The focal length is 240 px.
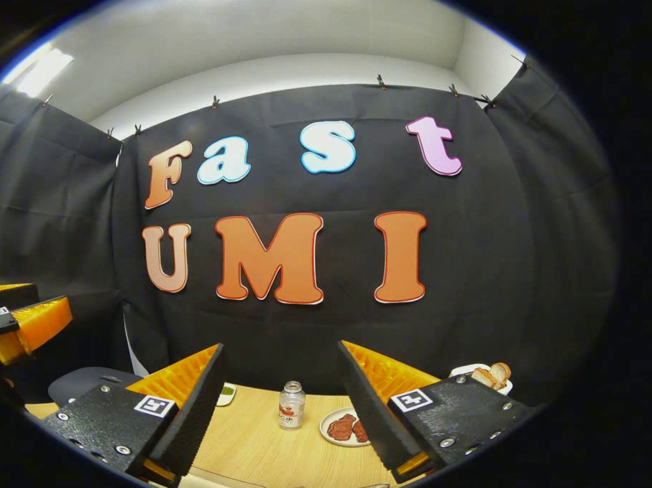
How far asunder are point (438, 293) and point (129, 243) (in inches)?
49.77

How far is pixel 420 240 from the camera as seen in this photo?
67.3 centimetres

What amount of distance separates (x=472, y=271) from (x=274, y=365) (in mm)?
754

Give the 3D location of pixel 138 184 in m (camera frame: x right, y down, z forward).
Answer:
(-0.869, -0.331, 0.789)

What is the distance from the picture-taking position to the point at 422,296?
2.168ft

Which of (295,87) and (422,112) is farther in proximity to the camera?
(295,87)

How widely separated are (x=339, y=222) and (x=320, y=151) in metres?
0.280

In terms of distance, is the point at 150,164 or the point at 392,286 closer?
the point at 392,286

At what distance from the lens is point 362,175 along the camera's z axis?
0.698m

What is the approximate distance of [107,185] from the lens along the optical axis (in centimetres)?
76.0

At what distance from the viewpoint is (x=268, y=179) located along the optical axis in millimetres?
720

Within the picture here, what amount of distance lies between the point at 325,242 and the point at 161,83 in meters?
1.568

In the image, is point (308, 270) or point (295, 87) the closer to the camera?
point (308, 270)

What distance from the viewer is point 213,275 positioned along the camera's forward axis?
715mm

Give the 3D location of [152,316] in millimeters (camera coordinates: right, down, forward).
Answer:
(-747, 379, 755)

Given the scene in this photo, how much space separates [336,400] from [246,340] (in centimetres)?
38.8

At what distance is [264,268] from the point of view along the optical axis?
699 mm

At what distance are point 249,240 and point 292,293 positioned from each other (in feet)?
0.785

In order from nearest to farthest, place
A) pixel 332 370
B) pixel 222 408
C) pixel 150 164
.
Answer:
pixel 222 408
pixel 332 370
pixel 150 164

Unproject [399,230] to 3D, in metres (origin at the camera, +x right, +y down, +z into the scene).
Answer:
(0.226, -0.047, 0.678)

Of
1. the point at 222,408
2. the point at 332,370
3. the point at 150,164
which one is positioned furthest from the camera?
the point at 150,164

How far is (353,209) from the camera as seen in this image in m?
0.692

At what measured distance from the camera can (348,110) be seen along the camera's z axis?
720mm
